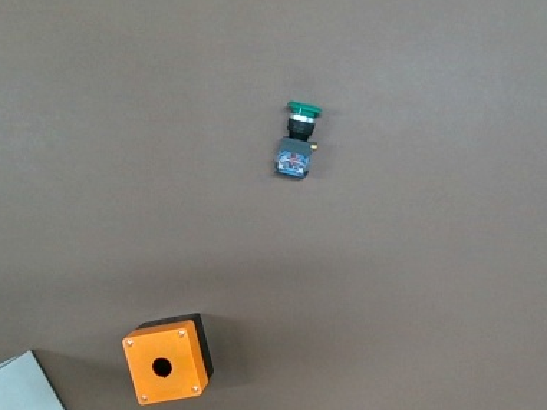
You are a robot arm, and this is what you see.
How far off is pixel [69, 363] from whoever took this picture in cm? 68.3 cm
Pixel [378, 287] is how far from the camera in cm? 62.9 cm
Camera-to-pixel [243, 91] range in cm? 63.0 cm
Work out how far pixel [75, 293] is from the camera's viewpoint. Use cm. 67.4 cm
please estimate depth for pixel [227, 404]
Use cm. 66.5 cm
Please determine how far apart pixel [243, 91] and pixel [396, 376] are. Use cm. 37.3 cm
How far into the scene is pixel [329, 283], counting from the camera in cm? 63.6 cm
